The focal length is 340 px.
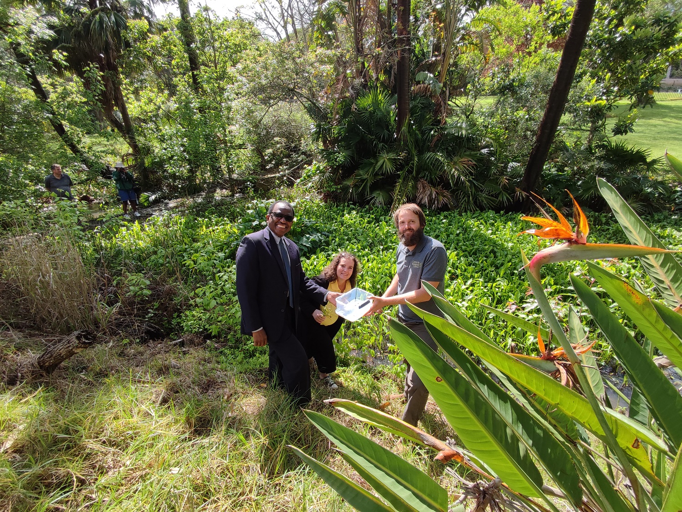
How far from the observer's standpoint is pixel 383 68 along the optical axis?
9.80 meters

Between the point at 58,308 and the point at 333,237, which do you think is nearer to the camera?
the point at 58,308

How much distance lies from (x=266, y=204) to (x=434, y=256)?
4190 millimetres

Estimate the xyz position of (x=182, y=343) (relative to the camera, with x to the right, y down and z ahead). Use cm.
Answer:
(-175, 96, 376)

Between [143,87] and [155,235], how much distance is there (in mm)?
12207

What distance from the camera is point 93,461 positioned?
2119 mm

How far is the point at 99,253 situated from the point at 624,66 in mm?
11318

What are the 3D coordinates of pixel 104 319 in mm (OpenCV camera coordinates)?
(-2543, 688, 3668)

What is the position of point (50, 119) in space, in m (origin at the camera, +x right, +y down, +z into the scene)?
(-6.53, -3.06, 7.65)

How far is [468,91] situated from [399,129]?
6.33 m

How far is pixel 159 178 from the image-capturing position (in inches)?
448

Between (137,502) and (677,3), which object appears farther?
(677,3)

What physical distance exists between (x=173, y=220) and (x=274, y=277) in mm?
4409

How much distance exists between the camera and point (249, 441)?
92.1 inches

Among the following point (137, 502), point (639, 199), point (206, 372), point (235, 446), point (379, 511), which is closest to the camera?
point (379, 511)

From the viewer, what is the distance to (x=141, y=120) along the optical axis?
12.9 metres

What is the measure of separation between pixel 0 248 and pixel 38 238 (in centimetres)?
39

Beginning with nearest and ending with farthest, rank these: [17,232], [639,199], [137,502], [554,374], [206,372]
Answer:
[554,374], [137,502], [206,372], [17,232], [639,199]

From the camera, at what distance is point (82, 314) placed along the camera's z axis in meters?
3.65

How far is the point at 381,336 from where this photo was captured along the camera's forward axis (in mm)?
3578

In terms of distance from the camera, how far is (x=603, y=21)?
7984 millimetres

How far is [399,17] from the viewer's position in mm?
7508

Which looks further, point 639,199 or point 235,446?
point 639,199
